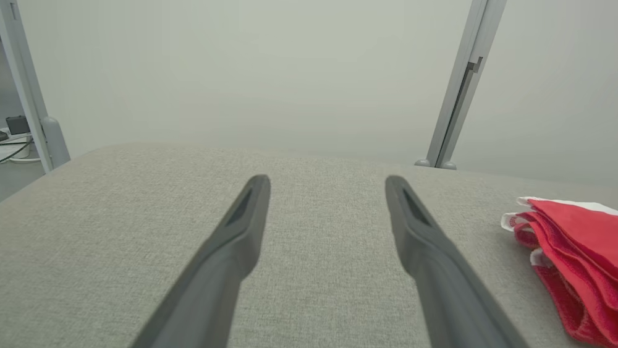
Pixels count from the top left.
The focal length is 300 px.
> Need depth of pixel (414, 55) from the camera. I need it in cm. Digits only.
64.4
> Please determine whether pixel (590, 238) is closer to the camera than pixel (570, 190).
Yep
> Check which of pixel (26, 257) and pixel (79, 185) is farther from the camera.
pixel (79, 185)
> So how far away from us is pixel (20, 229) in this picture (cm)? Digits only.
30.5
